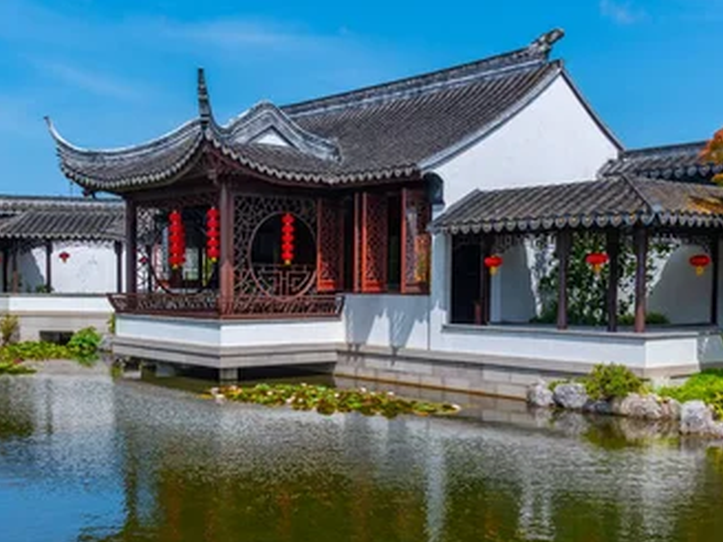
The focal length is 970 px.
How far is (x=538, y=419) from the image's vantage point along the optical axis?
12273mm

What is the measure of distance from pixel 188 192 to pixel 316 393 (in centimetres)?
463

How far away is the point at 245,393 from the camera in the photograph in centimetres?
1367

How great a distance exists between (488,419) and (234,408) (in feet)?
10.6

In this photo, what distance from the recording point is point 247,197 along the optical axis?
51.5 ft

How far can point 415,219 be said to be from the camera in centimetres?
1559

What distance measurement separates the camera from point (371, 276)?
641 inches

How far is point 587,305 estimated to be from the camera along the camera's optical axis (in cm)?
1635

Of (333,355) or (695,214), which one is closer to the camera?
(695,214)

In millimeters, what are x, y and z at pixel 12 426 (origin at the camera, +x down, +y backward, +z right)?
(1828, -11009, -4111)

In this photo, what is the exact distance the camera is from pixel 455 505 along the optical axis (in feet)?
25.9

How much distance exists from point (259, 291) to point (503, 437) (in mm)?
5843

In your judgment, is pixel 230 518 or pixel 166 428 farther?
pixel 166 428

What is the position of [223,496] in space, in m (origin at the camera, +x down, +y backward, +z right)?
(1.88, -7.91, -1.14)

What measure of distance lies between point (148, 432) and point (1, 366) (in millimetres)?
6857

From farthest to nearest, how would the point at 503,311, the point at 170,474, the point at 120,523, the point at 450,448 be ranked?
the point at 503,311
the point at 450,448
the point at 170,474
the point at 120,523

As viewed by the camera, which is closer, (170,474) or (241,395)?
(170,474)

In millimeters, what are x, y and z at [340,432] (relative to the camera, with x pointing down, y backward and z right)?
(1838, -10935, -240)

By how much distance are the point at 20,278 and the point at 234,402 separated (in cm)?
1368

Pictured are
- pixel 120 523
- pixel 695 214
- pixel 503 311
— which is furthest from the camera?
pixel 503 311

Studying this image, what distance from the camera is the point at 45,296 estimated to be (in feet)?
69.0

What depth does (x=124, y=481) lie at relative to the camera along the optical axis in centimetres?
842

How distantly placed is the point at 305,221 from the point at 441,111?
370 centimetres
